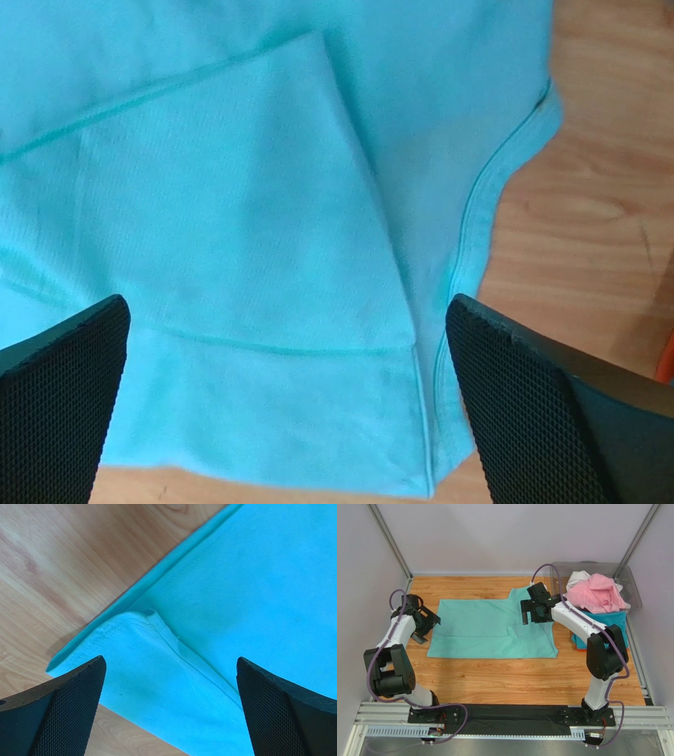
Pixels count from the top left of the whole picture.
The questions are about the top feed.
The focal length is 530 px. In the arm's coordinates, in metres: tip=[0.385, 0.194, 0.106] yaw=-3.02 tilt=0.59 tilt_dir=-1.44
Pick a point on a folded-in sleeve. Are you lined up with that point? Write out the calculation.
Folded-in sleeve: at (243, 215)
Spot straight below the gripper: (294, 220)
Gap right in the image ≈ -0.023 m
Gap up in the image ≈ 0.002 m
Image right, in the arm's axes = (cos(yaw), sin(yaw)) = (cos(-3.02), sin(-3.02)) = (-0.993, -0.121)
Image up, in the arm's axes = (-sin(yaw), cos(yaw)) = (0.121, -0.993)
Move = gap right · image right + gap up · image up = -0.023 · (-0.993, -0.121) + 0.002 · (0.121, -0.993) = (0.023, 0.001) m
Goal = tip + move = (0.385, 0.194) + (0.023, 0.001) = (0.408, 0.195) m
Distance to move = √(0.023² + 0.001²) = 0.023 m
Lined up (within 0.02 m)? 0.023 ≥ 0.02, so no
